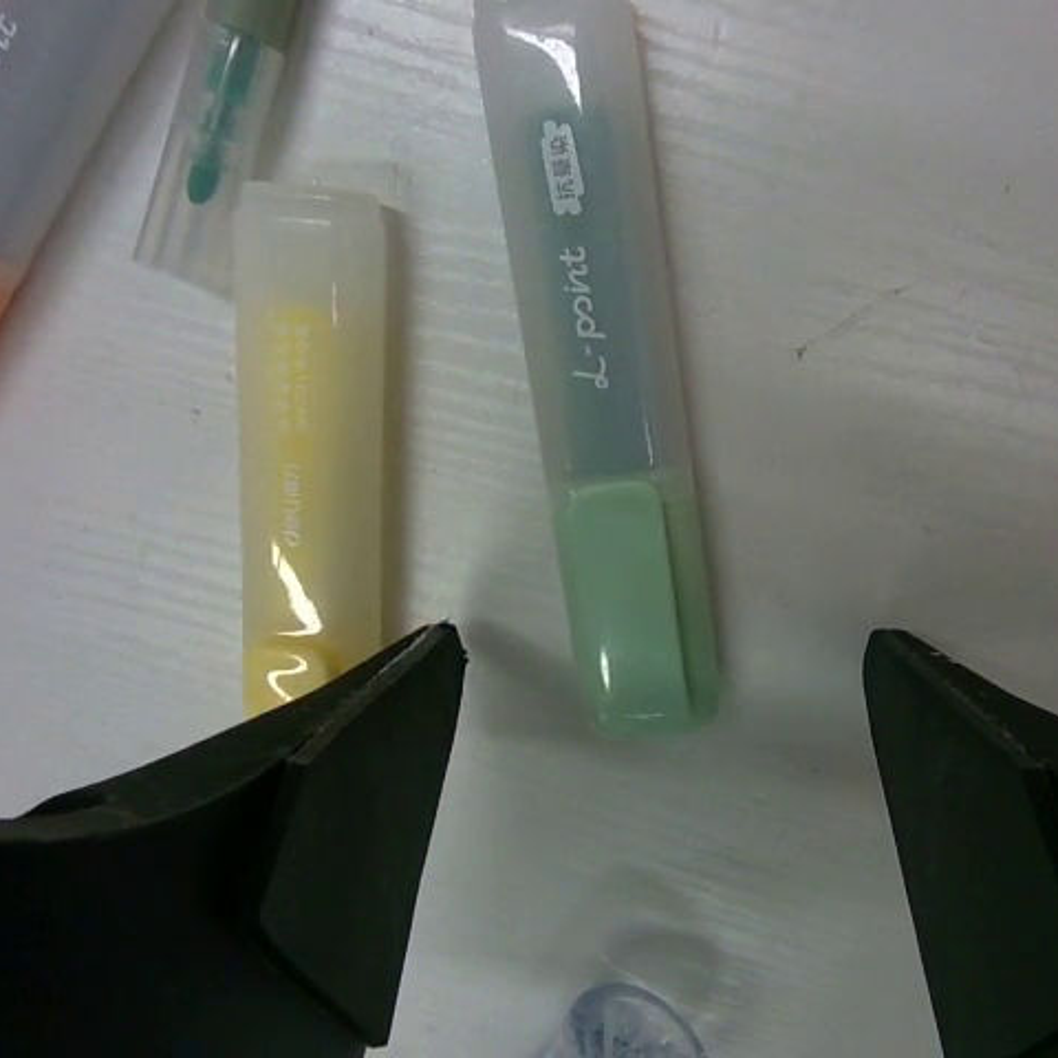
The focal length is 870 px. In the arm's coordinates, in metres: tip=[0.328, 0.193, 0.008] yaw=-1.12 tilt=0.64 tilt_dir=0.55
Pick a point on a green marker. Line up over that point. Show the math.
Green marker: at (560, 60)
Spot straight below the gripper: (658, 646)
Error right in the image: about -0.014 m
Error up in the image: about 0.093 m
Image right, in the arm's axes = (cos(yaw), sin(yaw)) = (cos(-1.12), sin(-1.12)) = (0.436, -0.900)
Image up, in the arm's axes = (-sin(yaw), cos(yaw)) = (0.900, 0.436)
Move = error right * image right + error up * image up = -0.014 * (0.436, -0.900) + 0.093 * (0.900, 0.436) = (0.078, 0.053) m
New position = tip + move = (0.328, 0.193) + (0.078, 0.053) = (0.406, 0.246) m
Length of the move = sqrt(0.078^2 + 0.053^2) = 0.094 m
Already lined up (within 0.02 m)? 0.094 >= 0.02, so no
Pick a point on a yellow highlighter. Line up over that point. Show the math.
Yellow highlighter: at (309, 243)
Spot straight below the gripper: (658, 646)
Error right in the image: about -0.055 m
Error up in the image: about 0.066 m
Image right, in the arm's axes = (cos(yaw), sin(yaw)) = (cos(-1.12), sin(-1.12)) = (0.436, -0.900)
Image up, in the arm's axes = (-sin(yaw), cos(yaw)) = (0.900, 0.436)
Move = error right * image right + error up * image up = -0.055 * (0.436, -0.900) + 0.066 * (0.900, 0.436) = (0.035, 0.078) m
New position = tip + move = (0.328, 0.193) + (0.035, 0.078) = (0.363, 0.271) m
Length of the move = sqrt(0.035^2 + 0.078^2) = 0.085 m
Already lined up (within 0.02 m)? 0.085 >= 0.02, so no
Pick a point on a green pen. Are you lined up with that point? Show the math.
Green pen: at (241, 38)
Spot straight below the gripper: (658, 646)
Error right in the image: about -0.064 m
Error up in the image: about 0.098 m
Image right, in the arm's axes = (cos(yaw), sin(yaw)) = (cos(-1.12), sin(-1.12)) = (0.436, -0.900)
Image up, in the arm's axes = (-sin(yaw), cos(yaw)) = (0.900, 0.436)
Move = error right * image right + error up * image up = -0.064 * (0.436, -0.900) + 0.098 * (0.900, 0.436) = (0.060, 0.100) m
New position = tip + move = (0.328, 0.193) + (0.060, 0.100) = (0.388, 0.293) m
Length of the move = sqrt(0.060^2 + 0.100^2) = 0.117 m
Lined up (within 0.02 m)? 0.117 >= 0.02, so no
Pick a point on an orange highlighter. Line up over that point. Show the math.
Orange highlighter: at (45, 67)
Spot straight below the gripper: (658, 646)
Error right in the image: about -0.093 m
Error up in the image: about 0.094 m
Image right, in the arm's axes = (cos(yaw), sin(yaw)) = (cos(-1.12), sin(-1.12)) = (0.436, -0.900)
Image up, in the arm's axes = (-sin(yaw), cos(yaw)) = (0.900, 0.436)
Move = error right * image right + error up * image up = -0.093 * (0.436, -0.900) + 0.094 * (0.900, 0.436) = (0.044, 0.125) m
New position = tip + move = (0.328, 0.193) + (0.044, 0.125) = (0.372, 0.318) m
Length of the move = sqrt(0.044^2 + 0.125^2) = 0.133 m
Already lined up (within 0.02 m)? 0.133 >= 0.02, so no
